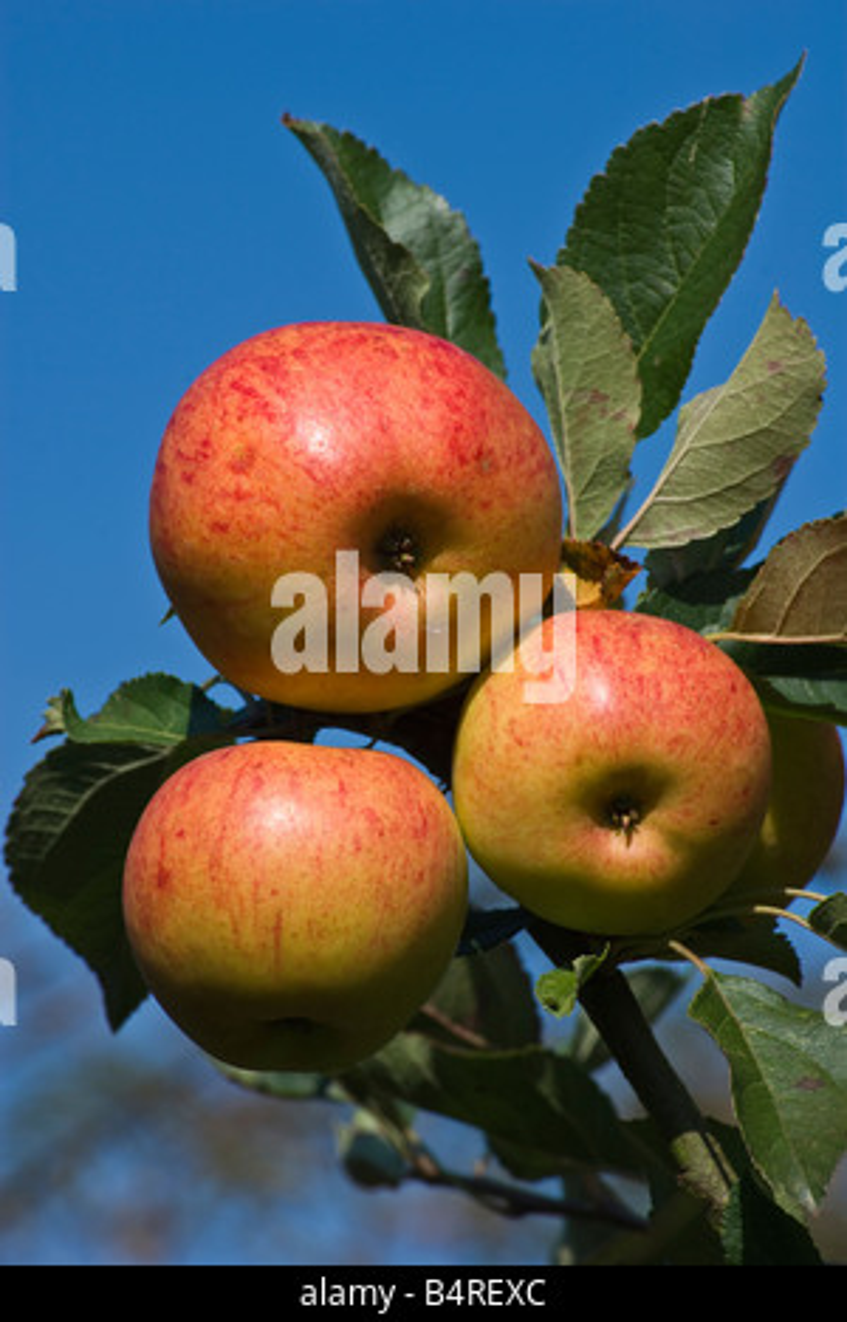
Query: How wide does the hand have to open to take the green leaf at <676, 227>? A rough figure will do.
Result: 33 millimetres
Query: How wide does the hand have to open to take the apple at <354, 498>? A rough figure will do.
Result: 72 millimetres
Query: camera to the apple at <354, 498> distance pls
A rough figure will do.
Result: 464 millimetres
